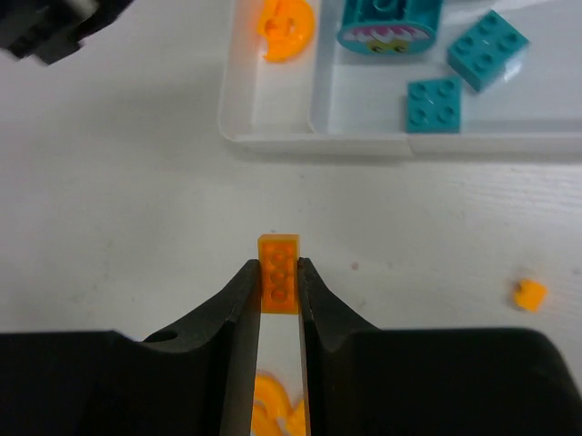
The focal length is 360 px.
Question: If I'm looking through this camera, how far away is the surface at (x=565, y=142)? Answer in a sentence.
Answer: The distance between the lens and the surface at (x=565, y=142) is 7 in.

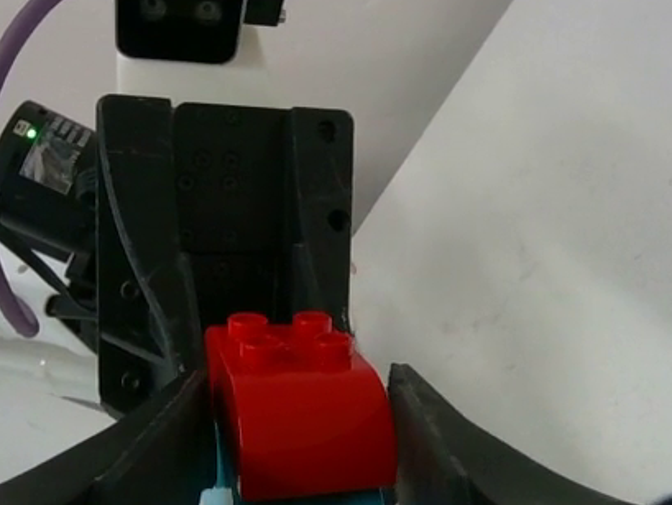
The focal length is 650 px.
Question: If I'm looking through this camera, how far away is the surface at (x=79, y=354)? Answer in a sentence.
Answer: The distance between the lens and the surface at (x=79, y=354) is 17 in.

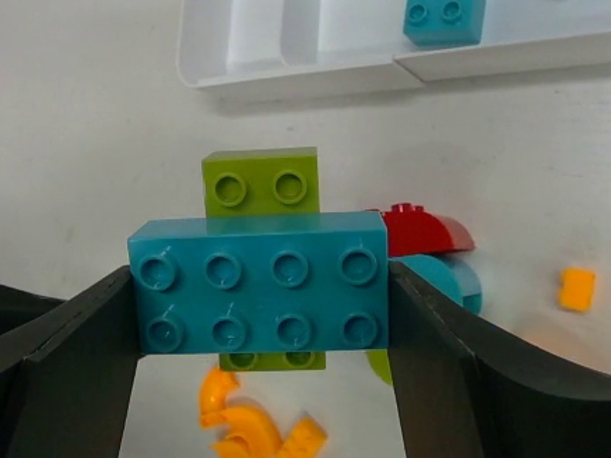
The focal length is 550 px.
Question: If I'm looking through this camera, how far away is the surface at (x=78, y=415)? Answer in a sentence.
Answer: The distance between the lens and the surface at (x=78, y=415) is 4 in.

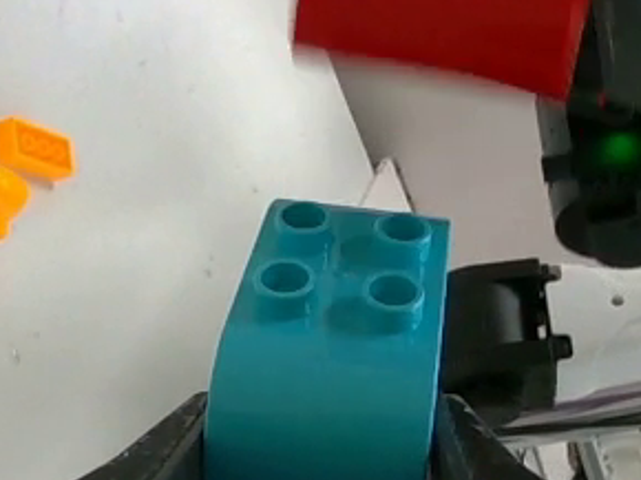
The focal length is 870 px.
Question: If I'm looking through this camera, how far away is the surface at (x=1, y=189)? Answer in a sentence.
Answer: The distance between the lens and the surface at (x=1, y=189) is 11 in.

